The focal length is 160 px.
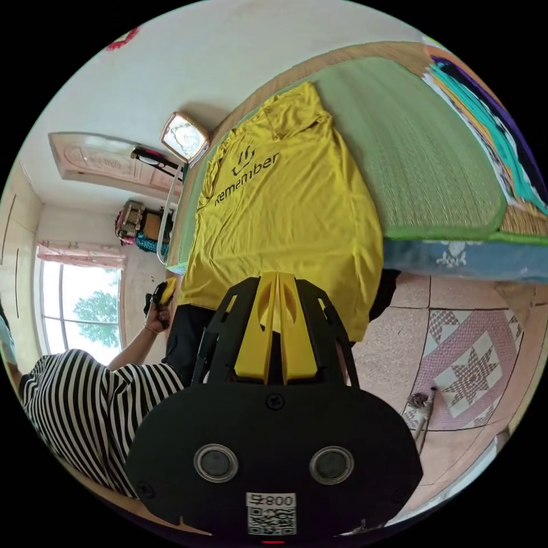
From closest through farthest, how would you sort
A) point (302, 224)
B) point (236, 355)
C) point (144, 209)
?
point (236, 355), point (302, 224), point (144, 209)

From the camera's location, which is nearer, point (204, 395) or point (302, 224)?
point (204, 395)

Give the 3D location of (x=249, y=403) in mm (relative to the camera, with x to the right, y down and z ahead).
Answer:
(-9, 41, 44)

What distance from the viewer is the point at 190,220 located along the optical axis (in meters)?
0.708

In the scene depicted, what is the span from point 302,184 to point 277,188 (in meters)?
0.069

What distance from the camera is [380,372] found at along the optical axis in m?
0.577

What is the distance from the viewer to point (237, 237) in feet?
1.312

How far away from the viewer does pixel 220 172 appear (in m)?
0.567

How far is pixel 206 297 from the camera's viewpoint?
18.50 inches

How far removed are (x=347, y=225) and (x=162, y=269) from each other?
3.238m

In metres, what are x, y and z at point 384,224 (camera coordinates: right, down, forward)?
(0.141, -0.070, 0.178)

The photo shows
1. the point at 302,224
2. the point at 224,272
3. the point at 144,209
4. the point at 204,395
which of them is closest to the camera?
the point at 204,395

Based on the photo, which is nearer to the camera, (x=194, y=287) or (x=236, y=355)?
(x=236, y=355)

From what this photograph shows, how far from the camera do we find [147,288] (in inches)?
92.47

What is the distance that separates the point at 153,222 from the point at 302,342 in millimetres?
2712

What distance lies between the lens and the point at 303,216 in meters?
0.271

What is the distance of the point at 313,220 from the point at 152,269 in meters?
3.153

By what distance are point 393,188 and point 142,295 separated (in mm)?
3363

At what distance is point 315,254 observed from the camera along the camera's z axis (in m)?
0.250

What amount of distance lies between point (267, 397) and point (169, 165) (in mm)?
1660

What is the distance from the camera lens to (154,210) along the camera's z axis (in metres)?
1.918

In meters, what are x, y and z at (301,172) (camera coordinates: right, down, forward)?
(0.050, -0.214, 0.284)

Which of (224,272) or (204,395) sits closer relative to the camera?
(204,395)
